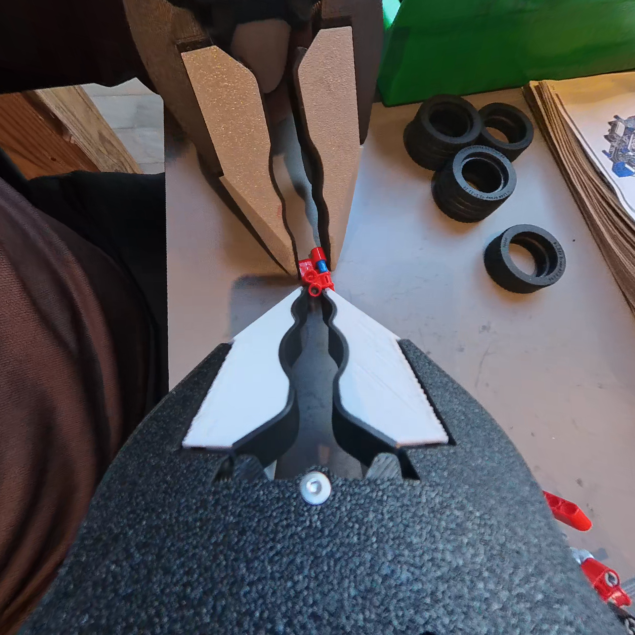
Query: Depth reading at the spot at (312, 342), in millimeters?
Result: 153
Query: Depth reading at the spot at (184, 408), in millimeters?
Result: 71
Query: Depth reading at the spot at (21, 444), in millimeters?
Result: 135
